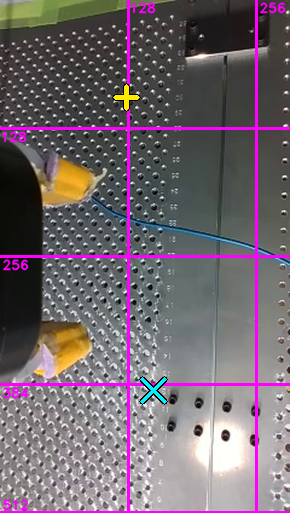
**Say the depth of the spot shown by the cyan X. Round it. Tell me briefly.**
Close to 43 cm.

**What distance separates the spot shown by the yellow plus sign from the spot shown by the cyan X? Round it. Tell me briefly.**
Best guess: 37 cm.

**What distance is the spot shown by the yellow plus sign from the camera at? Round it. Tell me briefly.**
Estimated at 48 cm.

